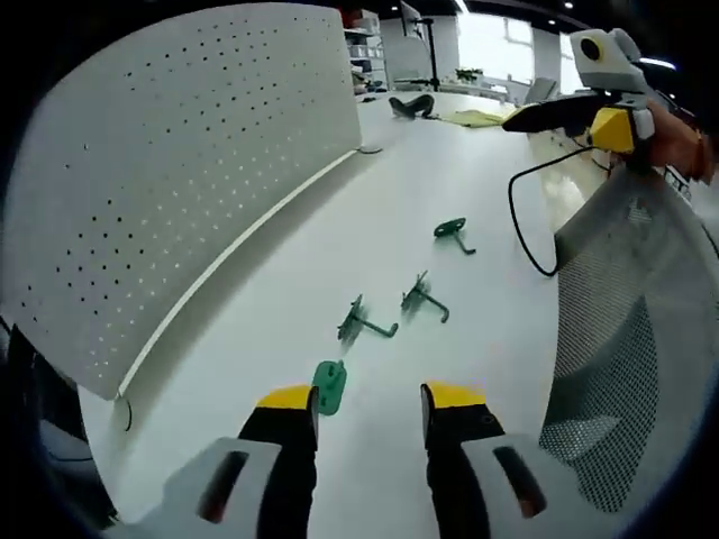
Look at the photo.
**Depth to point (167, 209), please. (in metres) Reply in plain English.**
From the lens, point (167, 209) is about 0.206 metres away.

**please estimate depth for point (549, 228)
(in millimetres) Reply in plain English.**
The distance between the lens and point (549, 228) is 263 millimetres.

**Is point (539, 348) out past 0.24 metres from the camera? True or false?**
False

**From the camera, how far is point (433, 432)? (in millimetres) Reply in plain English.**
The depth of point (433, 432) is 72 millimetres.

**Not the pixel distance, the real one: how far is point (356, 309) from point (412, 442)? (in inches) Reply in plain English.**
Going straight from point (356, 309) to point (412, 442) covers 5.0 inches.

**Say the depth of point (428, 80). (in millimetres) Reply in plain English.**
The z-distance from the camera to point (428, 80) is 1435 millimetres.

